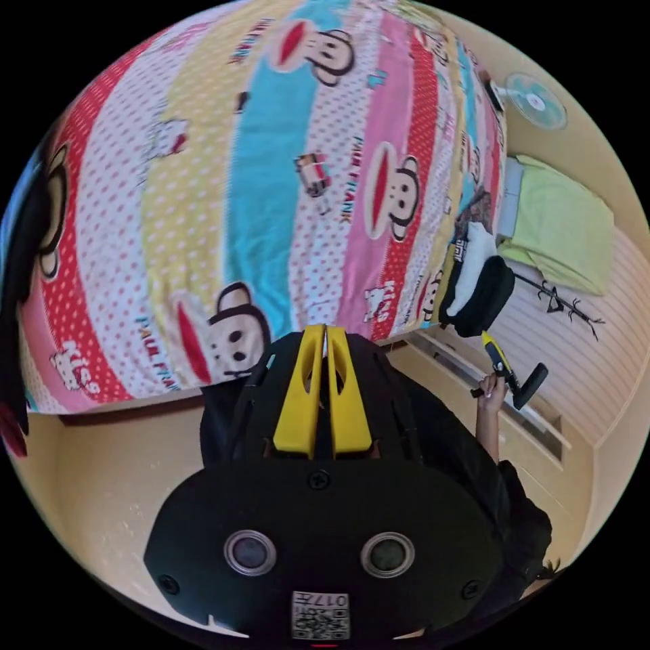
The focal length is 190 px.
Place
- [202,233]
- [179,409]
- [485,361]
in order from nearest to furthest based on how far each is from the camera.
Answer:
[202,233], [179,409], [485,361]

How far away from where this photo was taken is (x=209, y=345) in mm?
253

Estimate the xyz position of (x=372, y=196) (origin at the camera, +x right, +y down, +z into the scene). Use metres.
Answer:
(0.081, -0.244, 0.289)

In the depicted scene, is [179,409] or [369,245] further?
[179,409]

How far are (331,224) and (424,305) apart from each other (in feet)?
1.473

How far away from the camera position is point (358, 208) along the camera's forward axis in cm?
29.1

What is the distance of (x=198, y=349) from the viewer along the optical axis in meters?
0.246

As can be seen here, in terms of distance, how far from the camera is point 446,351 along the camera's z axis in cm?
161.2

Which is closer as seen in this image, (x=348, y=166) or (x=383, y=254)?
(x=348, y=166)

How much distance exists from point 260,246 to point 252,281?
51 millimetres

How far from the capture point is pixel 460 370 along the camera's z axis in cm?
152.9

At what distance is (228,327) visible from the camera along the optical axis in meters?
0.260

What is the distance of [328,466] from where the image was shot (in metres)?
0.050

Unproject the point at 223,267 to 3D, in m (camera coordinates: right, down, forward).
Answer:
(-0.138, -0.085, 0.221)

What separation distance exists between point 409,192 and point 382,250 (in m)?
0.149

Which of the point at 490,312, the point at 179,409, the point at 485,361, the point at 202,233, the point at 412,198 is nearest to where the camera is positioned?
the point at 202,233

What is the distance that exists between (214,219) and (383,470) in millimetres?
272

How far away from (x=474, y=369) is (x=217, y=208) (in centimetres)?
195.6

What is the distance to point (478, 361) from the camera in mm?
1597

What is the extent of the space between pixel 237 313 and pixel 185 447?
98.8 cm

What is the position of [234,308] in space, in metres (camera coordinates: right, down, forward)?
(-0.135, -0.034, 0.256)

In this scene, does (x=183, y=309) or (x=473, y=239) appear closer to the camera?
(x=183, y=309)

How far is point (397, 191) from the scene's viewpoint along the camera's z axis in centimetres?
30.6
